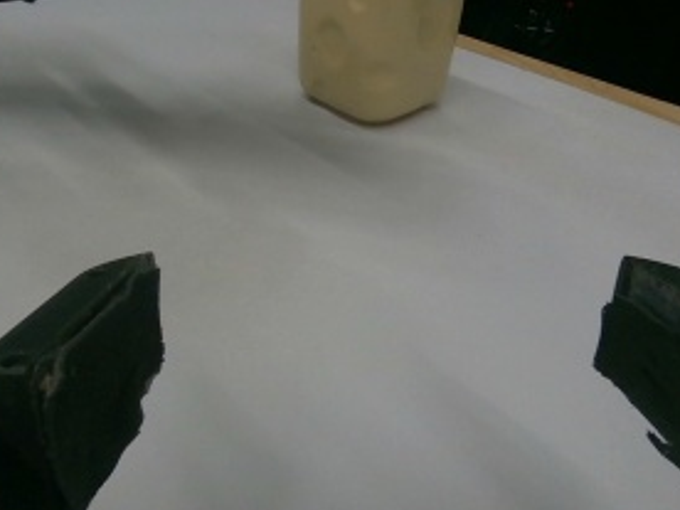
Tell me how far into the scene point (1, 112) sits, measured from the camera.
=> 328 millimeters
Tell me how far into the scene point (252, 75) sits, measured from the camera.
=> 399 millimeters
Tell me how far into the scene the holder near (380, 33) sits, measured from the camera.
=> 304 millimeters
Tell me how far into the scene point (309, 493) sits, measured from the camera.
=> 157 millimeters
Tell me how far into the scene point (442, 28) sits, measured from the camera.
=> 331 millimeters
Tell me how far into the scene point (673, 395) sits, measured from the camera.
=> 79 millimeters
